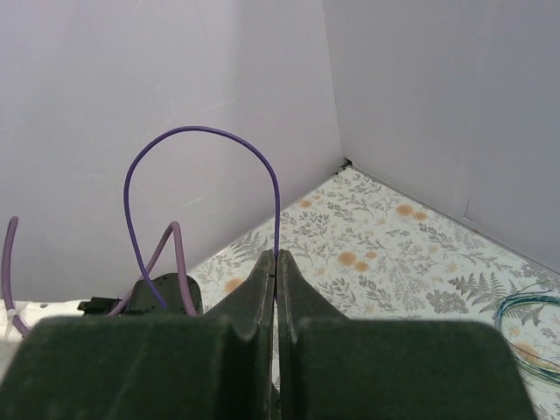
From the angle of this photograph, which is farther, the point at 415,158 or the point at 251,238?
the point at 251,238

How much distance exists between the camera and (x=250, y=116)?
0.811 meters

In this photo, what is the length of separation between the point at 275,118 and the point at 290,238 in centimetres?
30.1

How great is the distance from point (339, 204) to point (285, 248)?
19.4 cm

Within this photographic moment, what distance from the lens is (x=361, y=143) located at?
37.58 inches

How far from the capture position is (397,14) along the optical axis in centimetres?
65.6

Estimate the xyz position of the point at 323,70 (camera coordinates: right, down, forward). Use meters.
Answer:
(0.109, -0.365, 0.871)

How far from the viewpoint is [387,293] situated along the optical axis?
696 millimetres

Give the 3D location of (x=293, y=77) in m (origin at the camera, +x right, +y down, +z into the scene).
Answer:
(0.032, -0.330, 0.830)

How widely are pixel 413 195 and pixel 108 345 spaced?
3.011 ft

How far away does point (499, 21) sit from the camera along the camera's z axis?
0.526m

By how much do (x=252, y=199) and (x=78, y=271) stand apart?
44.2 cm

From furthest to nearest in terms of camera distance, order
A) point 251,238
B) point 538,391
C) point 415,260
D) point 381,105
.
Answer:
1. point 251,238
2. point 381,105
3. point 415,260
4. point 538,391

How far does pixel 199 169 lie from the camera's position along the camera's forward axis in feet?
2.612

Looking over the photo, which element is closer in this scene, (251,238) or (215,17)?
(215,17)

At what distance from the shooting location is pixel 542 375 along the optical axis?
1.734 feet

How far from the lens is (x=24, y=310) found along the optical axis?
1.246 feet

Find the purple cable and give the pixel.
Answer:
(200, 129)
